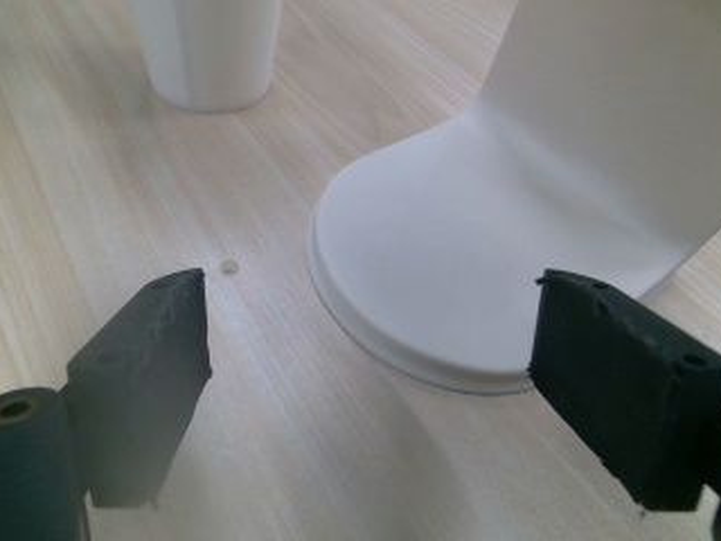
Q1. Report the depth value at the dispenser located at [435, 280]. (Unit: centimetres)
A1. From where the picture was taken, the dispenser located at [435, 280] is about 15.5 cm away.

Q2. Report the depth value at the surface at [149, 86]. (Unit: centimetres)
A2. From where the picture was taken, the surface at [149, 86] is about 21.4 cm away.

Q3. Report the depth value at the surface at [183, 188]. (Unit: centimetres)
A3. From where the picture was taken, the surface at [183, 188] is about 17.8 cm away.

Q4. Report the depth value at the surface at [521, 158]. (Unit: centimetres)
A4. From where the picture was taken, the surface at [521, 158] is about 19.7 cm away.

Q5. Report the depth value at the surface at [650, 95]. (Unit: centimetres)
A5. From where the picture was taken, the surface at [650, 95] is about 16.3 cm away.

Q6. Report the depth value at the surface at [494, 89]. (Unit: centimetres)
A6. From where the picture was taken, the surface at [494, 89] is about 20.4 cm away.

